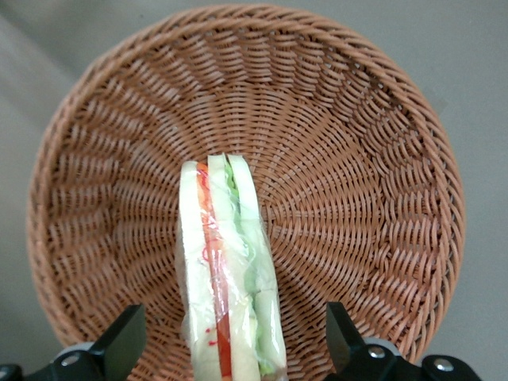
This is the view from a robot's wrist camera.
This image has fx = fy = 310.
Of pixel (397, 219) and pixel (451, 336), pixel (451, 336) is lower.
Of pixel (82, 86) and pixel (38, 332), pixel (82, 86) is higher.
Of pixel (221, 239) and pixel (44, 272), pixel (221, 239) is higher.
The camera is 0.260 m above the work surface.
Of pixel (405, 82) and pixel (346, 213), pixel (346, 213) is lower.
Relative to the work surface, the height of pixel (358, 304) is 0.019 m.
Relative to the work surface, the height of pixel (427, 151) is 0.057 m.
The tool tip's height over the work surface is 0.097 m.
